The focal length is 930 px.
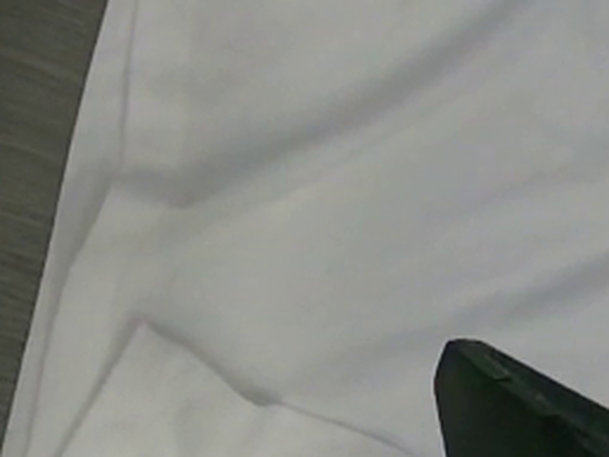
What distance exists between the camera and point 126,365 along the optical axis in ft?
1.092

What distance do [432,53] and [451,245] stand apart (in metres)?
0.074

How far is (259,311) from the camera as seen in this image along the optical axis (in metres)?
0.345

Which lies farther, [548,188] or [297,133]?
[548,188]

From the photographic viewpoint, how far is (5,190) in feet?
1.062

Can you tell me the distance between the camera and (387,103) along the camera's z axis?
35.9 centimetres

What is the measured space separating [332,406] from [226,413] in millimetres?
41

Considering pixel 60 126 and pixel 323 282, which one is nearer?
pixel 60 126

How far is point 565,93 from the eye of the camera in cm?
37.7

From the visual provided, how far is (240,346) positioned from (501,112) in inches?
5.33

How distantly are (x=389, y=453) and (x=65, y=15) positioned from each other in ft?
0.665

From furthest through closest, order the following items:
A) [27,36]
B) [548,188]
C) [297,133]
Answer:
1. [548,188]
2. [297,133]
3. [27,36]

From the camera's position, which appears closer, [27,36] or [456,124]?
[27,36]

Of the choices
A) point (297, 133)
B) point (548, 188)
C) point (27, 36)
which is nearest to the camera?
point (27, 36)

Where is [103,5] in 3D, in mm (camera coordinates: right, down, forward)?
(-74, -81, 334)

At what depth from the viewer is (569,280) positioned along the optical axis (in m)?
0.376

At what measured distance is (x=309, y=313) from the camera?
35.0 cm

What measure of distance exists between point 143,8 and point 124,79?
0.027 m

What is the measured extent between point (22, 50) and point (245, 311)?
12.5 centimetres

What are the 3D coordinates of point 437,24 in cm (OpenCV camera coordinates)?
(4.9, -7.8, 36.5)

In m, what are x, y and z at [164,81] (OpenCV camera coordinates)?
(-0.052, -0.054, 0.339)

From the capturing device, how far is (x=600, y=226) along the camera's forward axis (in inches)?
14.96

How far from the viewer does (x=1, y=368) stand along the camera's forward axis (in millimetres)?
322
